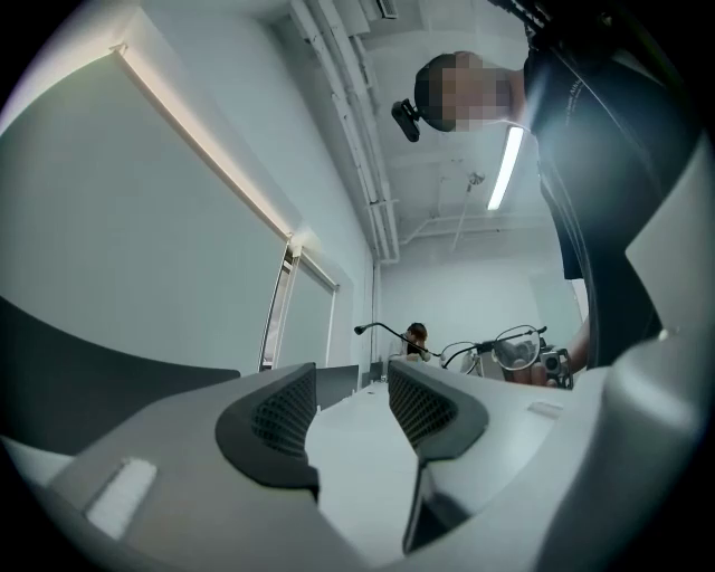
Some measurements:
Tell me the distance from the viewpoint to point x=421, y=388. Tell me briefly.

In camera coordinates, point x=421, y=388 has a depth of 0.06 m.

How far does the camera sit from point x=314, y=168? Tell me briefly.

The camera sees point x=314, y=168 at a depth of 1.06 m.

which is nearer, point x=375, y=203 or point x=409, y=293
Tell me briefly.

Measured from the camera, the closer of point x=375, y=203 and point x=409, y=293 is point x=375, y=203.

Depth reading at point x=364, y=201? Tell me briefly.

Along the camera's viewing axis, point x=364, y=201 is 1.95 m out.

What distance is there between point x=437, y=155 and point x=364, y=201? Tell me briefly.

The direct distance between point x=437, y=155 and point x=364, y=201 works out to 1.06 m.

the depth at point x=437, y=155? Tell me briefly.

The camera is separated from point x=437, y=155 by 1.61 m.

